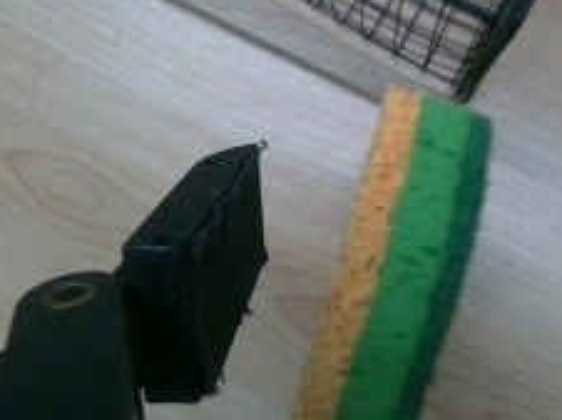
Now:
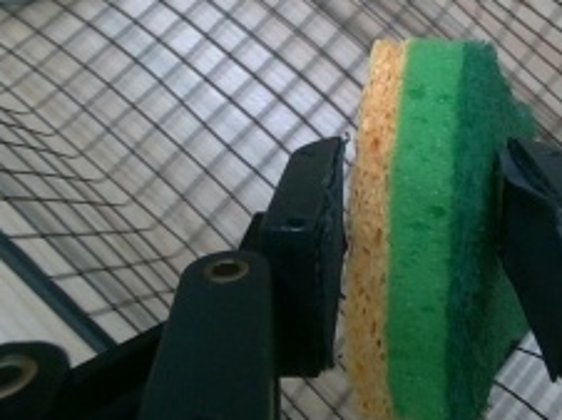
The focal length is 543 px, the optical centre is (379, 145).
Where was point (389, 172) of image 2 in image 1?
moved
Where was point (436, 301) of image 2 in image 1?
moved
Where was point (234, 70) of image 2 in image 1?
out of view
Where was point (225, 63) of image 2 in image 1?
out of view
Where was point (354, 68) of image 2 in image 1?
out of view
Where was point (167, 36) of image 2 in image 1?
out of view
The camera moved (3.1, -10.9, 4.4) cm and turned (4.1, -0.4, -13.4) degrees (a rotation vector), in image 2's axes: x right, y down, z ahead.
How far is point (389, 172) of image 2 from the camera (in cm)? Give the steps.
In image 1: it moved, so can't triangulate
Depth by eye ≈ 8.3 cm
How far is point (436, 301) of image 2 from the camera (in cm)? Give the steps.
In image 1: it moved, so can't triangulate
Depth by eye ≈ 7.9 cm
